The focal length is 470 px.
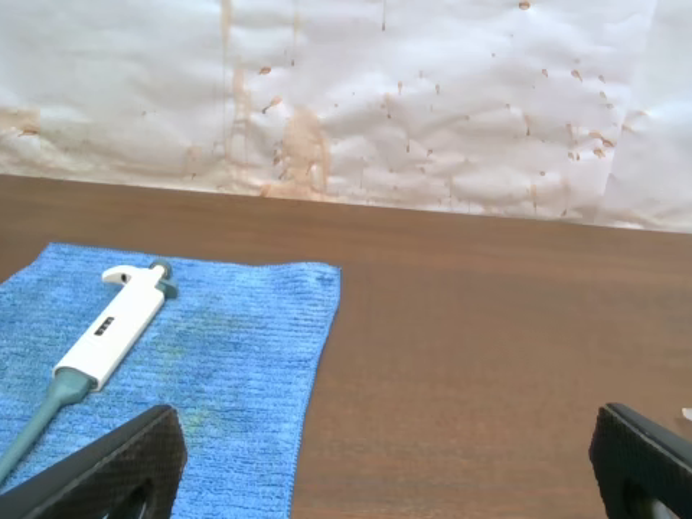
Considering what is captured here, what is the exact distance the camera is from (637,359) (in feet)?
1.193

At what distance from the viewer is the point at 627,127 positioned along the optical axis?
1.743 feet

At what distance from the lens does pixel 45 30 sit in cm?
52.9

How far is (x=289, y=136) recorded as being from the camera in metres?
0.573

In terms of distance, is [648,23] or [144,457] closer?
[144,457]

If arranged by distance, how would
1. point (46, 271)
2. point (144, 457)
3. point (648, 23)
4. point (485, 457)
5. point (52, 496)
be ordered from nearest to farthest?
point (52, 496), point (144, 457), point (485, 457), point (46, 271), point (648, 23)

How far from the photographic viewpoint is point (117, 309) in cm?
35.7

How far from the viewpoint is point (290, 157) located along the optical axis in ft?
1.923

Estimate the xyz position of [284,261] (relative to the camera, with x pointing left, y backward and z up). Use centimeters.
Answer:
(6.0, -47.0, -0.2)

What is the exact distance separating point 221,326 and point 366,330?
0.379 feet

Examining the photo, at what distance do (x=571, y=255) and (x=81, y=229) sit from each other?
20.89 inches

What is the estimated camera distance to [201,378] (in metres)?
0.326

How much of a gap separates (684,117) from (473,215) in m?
0.267

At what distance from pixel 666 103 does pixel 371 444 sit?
20.29 inches

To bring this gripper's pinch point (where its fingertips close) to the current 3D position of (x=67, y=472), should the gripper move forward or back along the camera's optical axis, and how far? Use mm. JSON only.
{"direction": "back", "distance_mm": 22}

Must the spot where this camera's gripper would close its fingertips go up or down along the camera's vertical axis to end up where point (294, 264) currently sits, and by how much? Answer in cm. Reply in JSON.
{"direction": "up", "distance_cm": 3.1}

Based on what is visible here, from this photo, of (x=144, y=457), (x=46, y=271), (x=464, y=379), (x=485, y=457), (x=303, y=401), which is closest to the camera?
(x=144, y=457)

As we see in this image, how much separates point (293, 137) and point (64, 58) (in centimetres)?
26.6

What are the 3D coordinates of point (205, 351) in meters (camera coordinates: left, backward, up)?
(0.102, -0.349, -0.067)

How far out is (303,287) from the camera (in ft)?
1.378

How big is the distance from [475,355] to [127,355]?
0.846 ft

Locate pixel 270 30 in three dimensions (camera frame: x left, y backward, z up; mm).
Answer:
(82, -516, 250)

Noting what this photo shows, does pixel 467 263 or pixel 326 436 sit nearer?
pixel 326 436

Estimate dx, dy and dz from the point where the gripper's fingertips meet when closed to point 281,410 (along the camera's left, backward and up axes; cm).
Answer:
(4.8, -21.0, -6.2)

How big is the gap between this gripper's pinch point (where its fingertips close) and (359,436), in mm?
211

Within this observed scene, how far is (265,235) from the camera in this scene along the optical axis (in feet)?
1.696

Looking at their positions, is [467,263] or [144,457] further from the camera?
[467,263]
